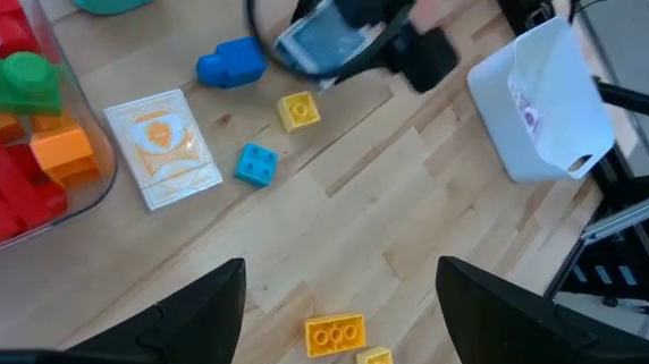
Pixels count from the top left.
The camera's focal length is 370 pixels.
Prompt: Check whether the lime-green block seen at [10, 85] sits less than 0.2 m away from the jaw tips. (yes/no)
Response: No.

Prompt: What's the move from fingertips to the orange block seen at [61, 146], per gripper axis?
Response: Left: 0.17 m, up: 0.01 m and forward: 0.14 m.

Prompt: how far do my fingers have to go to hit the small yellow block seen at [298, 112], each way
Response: Left: 0.02 m, up: 0.02 m and forward: 0.29 m.

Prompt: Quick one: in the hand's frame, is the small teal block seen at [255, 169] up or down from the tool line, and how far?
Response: Down: 0.03 m.

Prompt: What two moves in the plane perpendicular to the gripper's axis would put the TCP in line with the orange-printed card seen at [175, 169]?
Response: Left: 0.13 m and down: 0.02 m.

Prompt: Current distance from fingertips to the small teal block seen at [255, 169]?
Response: 0.25 m.

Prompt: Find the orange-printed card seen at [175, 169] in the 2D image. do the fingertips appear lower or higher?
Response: Lower.

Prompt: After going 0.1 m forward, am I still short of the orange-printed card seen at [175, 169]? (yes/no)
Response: Yes.

